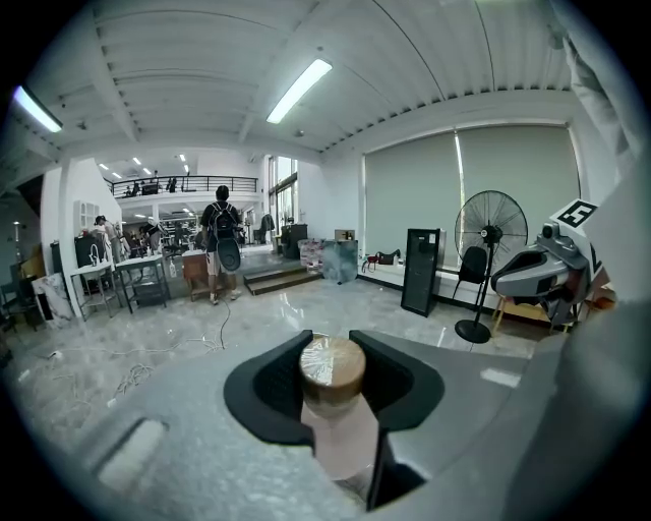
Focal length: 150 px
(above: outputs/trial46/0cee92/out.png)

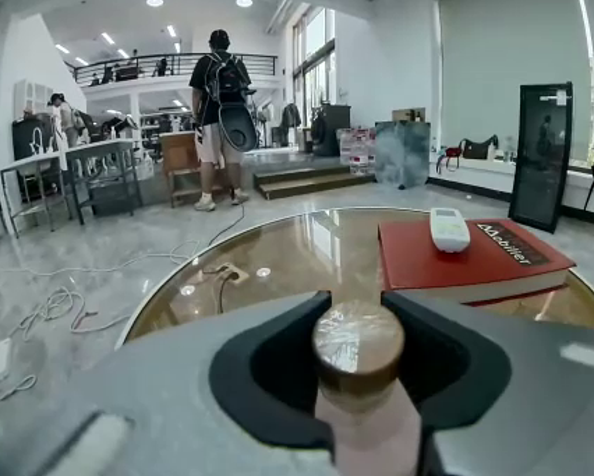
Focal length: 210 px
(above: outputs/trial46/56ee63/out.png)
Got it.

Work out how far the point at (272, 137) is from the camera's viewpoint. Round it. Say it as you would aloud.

Six hundred sixty-four centimetres

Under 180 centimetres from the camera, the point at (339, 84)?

No

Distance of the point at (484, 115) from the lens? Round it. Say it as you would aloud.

One hundred thirty-nine centimetres

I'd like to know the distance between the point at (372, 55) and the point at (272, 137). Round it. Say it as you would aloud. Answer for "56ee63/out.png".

Four hundred eighty-one centimetres

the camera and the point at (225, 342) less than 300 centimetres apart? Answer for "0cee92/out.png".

Yes

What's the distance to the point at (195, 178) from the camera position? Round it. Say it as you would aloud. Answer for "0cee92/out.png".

Five hundred nine centimetres

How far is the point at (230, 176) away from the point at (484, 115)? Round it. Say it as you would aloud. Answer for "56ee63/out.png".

Two hundred seventy-seven centimetres

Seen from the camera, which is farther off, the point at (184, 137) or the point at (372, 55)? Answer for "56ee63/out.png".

The point at (372, 55)

